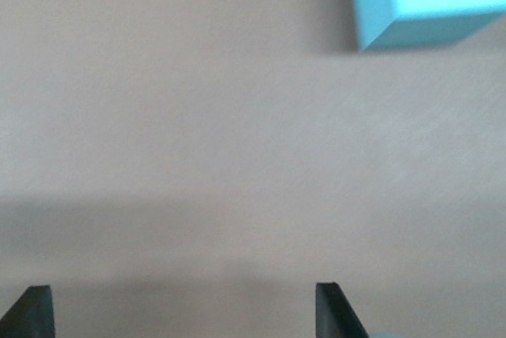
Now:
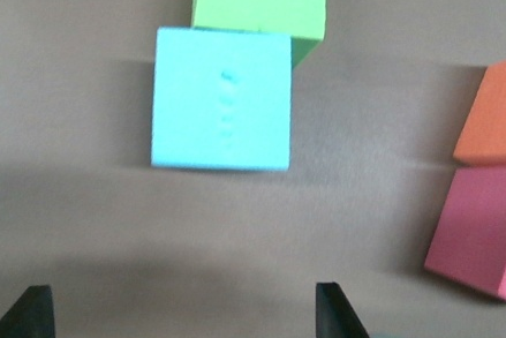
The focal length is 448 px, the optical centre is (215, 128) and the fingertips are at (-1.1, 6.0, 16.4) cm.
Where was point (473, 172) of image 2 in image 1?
out of view
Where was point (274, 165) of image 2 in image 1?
out of view
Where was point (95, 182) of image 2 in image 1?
[310, 75]
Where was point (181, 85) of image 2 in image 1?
out of view
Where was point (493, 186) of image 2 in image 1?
out of view
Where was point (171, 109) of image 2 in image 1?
out of view
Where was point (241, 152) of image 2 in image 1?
out of view
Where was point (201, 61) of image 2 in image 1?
out of view
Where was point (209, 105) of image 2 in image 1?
out of view
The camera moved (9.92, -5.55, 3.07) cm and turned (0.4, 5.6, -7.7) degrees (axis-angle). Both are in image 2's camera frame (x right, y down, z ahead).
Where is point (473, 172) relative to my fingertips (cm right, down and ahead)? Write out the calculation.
Same point in image 1: out of view, so can't triangulate
Depth by eye ≈ 24.0 cm
Right of the camera ≈ 14.0 cm
Down from the camera ≈ 2.4 cm
Offset = (right, down, depth) - fingertips = (14.0, 2.4, 24.0) - (-1.1, 6.0, 16.4) = (15.1, -3.6, 7.6) cm
Between the fingers? no
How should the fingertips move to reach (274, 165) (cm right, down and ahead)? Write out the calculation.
Same point in image 1: out of view, so can't triangulate
Depth by eye ≈ 19.1 cm
Right of the camera = (x - centre x) × depth / focal length = (274 - 215) × 19.1 / 448 = 2.5 cm
Down from the camera = (y - centre y) × depth / focal length = (165 - 128) × 19.1 / 448 = 1.6 cm
Offset = (right, down, depth) - fingertips = (2.5, 1.6, 19.1) - (-1.1, 6.0, 16.4) = (3.6, -4.4, 2.7) cm
Between the fingers? no
